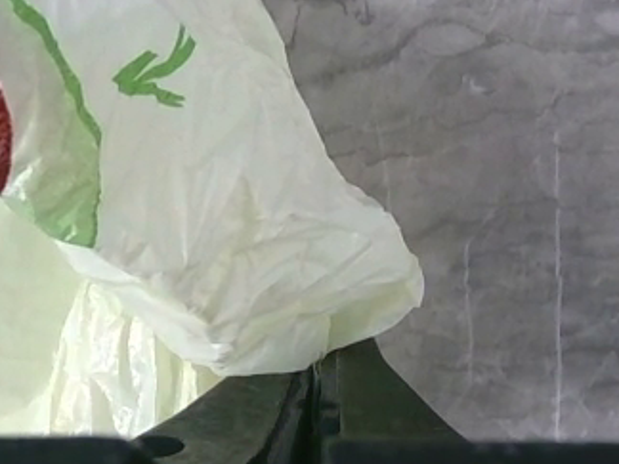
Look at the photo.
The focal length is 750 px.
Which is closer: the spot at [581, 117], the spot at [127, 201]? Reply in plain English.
Pretty sure it's the spot at [127, 201].
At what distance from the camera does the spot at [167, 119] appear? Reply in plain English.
Close to 12.3cm.
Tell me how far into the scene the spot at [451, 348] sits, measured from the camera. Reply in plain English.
Around 19.8cm.
